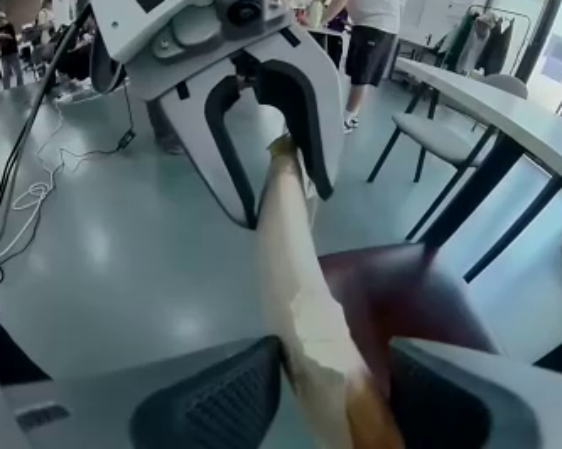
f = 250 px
Estimate the distance from the camera to pixel x=248, y=162. Give it in inches. A rough figure will do. Around 58 inches.
Give the depth of pixel x=174, y=232 relative to the camera. Give it in inches. A rough figure will do. Around 43 inches.
So is pixel x=389, y=194 further from the camera than 30 inches, would you say? Yes.
Depth to pixel x=296, y=152, please. Give it in inches. A rough figure will do. Around 7 inches.
What distance separates pixel x=248, y=162 from pixel x=296, y=152? Give it in inches. A rough figure will do. Around 54 inches.
